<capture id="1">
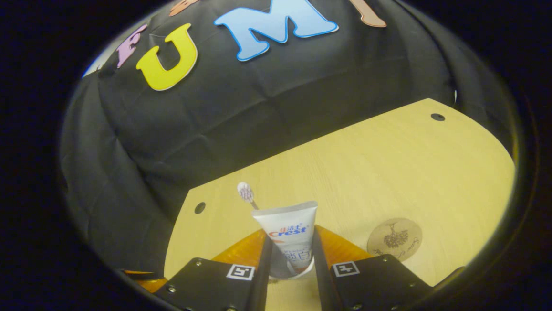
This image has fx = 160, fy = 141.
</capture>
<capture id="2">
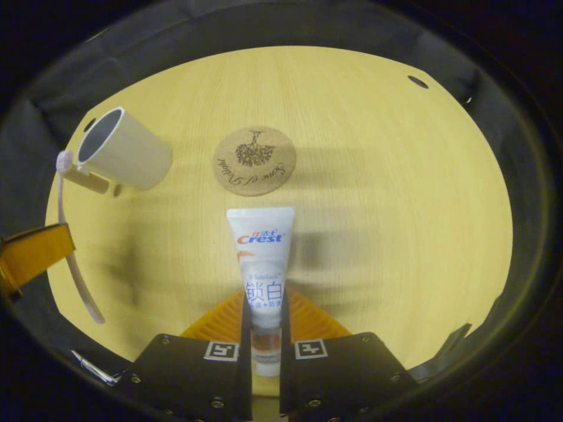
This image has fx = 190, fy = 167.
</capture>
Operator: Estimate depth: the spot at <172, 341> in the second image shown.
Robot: The distance from the camera to the spot at <172, 341> in the second image shown is 2.2 in.
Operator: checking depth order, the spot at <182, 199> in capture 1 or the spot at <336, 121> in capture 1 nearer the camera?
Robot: The spot at <182, 199> in capture 1 and the spot at <336, 121> in capture 1 differ in depth, and the closer of them is the spot at <336, 121> in capture 1.
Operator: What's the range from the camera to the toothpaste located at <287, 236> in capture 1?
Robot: Relative to the camera, the toothpaste located at <287, 236> in capture 1 sits at a depth of 4.3 in.
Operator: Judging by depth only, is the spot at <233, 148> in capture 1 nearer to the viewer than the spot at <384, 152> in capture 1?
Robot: no
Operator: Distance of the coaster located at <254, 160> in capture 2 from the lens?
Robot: The camera's distance to the coaster located at <254, 160> in capture 2 comes out to 7.4 in.
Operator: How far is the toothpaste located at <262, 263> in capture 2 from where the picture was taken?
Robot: Looking through the camera, the toothpaste located at <262, 263> in capture 2 is about 4.6 in away.
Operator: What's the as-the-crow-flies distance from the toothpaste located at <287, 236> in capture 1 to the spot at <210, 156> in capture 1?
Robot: Taking depth into account, the toothpaste located at <287, 236> in capture 1 and the spot at <210, 156> in capture 1 are 20.7 in apart.
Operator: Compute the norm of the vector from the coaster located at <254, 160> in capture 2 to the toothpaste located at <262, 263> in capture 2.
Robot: The segment joining the coaster located at <254, 160> in capture 2 and the toothpaste located at <262, 263> in capture 2 has a length of 4.9 in.
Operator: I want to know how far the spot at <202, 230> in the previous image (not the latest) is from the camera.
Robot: The spot at <202, 230> in the previous image (not the latest) has a depth from the camera of 13.3 in.
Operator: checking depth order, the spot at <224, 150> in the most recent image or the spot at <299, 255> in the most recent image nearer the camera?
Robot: Between the spot at <224, 150> in the most recent image and the spot at <299, 255> in the most recent image, the one closer to the camera is the spot at <299, 255> in the most recent image.
